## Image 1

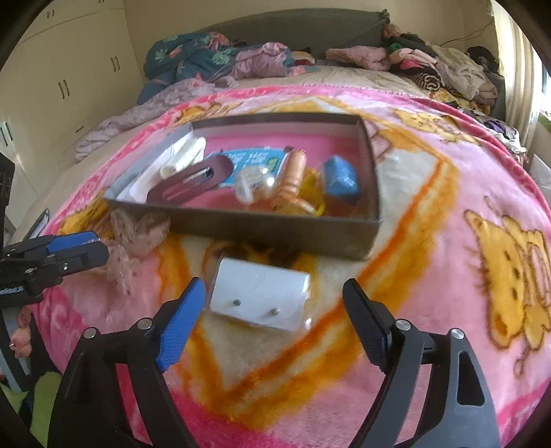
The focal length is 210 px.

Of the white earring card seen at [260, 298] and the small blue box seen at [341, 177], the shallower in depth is the white earring card.
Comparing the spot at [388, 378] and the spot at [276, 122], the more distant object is the spot at [276, 122].
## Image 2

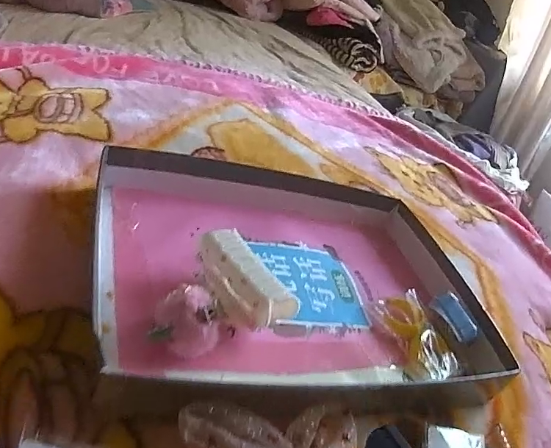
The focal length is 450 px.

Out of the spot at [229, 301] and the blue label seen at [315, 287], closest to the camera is the spot at [229, 301].
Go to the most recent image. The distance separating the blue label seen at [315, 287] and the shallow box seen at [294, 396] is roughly 0.139 m.
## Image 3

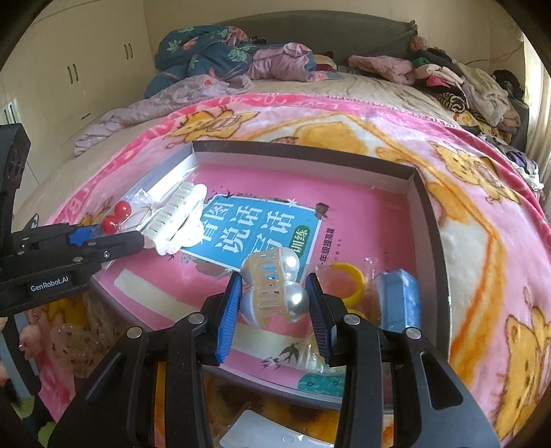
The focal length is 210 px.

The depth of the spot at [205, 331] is 0.071 m.
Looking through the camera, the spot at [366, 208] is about 0.203 m away.
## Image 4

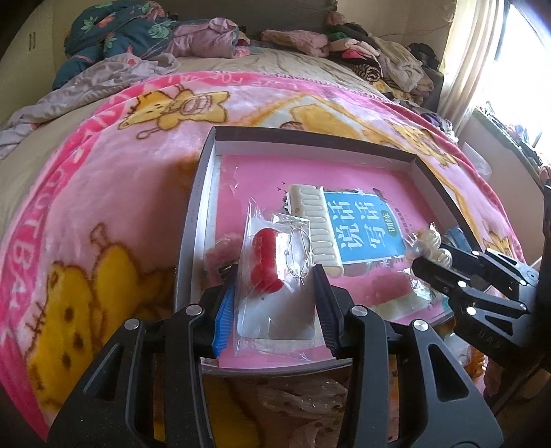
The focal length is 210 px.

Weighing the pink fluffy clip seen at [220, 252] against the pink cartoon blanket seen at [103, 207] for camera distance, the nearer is the pink fluffy clip.
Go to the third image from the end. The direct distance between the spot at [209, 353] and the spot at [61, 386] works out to 0.088 m.
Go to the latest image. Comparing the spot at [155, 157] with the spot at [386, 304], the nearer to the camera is the spot at [386, 304].
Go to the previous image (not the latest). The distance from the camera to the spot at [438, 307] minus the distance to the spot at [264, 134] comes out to -0.251 m.
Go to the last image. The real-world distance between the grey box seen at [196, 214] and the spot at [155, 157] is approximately 0.131 m.
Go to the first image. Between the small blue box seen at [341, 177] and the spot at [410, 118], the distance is 0.375 m.
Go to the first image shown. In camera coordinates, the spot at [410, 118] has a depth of 0.353 m.
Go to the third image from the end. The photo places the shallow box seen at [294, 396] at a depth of 0.211 m.
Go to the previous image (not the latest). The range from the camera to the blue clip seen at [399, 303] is 0.099 m.
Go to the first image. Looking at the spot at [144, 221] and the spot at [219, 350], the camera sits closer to the spot at [219, 350].
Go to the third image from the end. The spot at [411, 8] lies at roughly 1.792 m from the camera.
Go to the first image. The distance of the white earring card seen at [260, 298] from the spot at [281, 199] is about 0.076 m.
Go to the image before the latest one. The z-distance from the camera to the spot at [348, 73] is 1.158 m.
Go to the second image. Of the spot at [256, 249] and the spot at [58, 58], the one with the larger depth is the spot at [58, 58].
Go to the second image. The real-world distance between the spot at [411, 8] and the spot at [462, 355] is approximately 1.869 m.
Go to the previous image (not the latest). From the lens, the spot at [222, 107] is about 0.488 m away.
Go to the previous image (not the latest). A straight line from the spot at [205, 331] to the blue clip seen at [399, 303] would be 0.101 m long.
